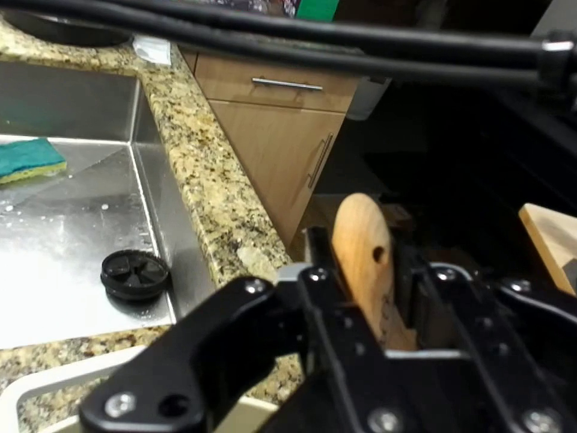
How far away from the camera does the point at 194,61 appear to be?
3.284 feet

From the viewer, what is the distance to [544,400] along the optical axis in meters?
0.073

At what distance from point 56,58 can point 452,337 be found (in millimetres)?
753

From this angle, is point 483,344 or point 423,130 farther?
point 423,130

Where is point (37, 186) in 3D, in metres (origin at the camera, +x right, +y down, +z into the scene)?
(-0.387, -0.046, 0.674)

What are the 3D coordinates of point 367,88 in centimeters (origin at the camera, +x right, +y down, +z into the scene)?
(51.2, -82.8, 286.8)

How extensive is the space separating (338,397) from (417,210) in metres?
2.323

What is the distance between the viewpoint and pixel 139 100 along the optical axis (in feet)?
2.458

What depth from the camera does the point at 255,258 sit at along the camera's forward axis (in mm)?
469

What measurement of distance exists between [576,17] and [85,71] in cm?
260.2

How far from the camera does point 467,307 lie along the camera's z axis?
10.6 centimetres

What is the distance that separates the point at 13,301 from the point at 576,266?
752mm

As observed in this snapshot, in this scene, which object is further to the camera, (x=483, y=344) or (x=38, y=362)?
(x=38, y=362)

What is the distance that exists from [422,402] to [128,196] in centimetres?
70.0

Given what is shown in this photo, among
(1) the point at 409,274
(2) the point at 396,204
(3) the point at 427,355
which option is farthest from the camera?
(2) the point at 396,204

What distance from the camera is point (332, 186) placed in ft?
7.551

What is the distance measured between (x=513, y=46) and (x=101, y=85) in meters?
0.743

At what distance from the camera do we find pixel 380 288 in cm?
14.7

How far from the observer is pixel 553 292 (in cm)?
12.0

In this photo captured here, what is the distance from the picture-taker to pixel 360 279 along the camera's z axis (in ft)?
0.472

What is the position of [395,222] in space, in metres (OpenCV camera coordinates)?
(0.531, 0.032, 2.204)

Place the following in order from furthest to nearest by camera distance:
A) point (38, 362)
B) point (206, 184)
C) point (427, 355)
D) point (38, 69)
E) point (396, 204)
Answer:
point (396, 204)
point (38, 69)
point (206, 184)
point (38, 362)
point (427, 355)

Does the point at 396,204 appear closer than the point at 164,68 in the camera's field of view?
No
